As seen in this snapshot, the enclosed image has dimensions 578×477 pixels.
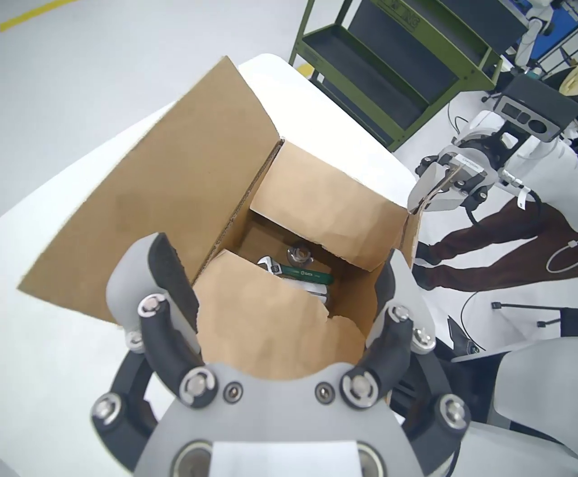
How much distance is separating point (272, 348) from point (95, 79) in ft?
5.931

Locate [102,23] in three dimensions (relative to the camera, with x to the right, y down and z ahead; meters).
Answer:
(-1.283, -1.575, 1.352)

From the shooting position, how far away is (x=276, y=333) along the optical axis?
0.834 ft

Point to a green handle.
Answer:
(298, 272)

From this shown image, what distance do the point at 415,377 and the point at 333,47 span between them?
138.4 centimetres

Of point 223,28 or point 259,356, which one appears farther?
point 223,28

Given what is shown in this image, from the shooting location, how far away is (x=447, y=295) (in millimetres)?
1327

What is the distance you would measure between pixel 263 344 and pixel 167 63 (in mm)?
1848

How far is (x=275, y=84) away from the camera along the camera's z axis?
22.65 inches

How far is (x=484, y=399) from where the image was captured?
54.2 centimetres

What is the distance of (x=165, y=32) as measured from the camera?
1.445 metres

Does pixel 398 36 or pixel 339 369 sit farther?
pixel 398 36

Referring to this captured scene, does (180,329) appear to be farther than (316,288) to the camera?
No

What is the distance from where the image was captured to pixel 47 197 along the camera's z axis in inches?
14.27

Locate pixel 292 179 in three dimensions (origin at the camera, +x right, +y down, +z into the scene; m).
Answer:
(0.019, -0.095, 0.329)

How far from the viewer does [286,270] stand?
1.337ft

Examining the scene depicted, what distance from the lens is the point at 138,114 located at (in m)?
1.174

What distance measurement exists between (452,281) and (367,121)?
929 millimetres
